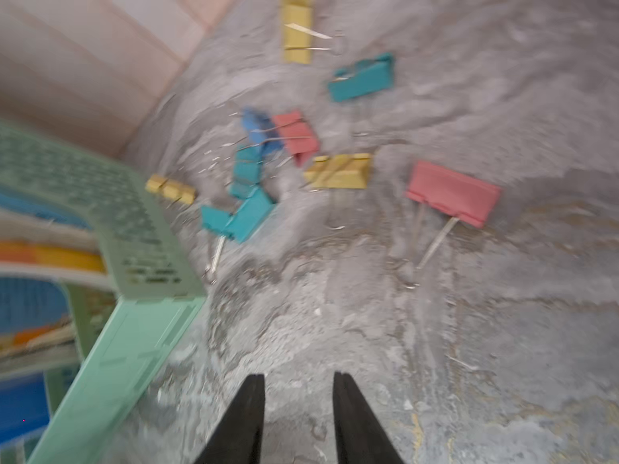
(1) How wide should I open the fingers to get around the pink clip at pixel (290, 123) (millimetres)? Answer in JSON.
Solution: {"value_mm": 28}
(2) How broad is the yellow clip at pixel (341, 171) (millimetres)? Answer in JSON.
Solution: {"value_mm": 28}
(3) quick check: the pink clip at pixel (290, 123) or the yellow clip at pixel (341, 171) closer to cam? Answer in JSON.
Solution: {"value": "yellow clip"}
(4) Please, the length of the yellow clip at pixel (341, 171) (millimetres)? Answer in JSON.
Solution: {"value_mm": 57}
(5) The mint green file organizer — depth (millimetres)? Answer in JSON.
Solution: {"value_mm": 274}
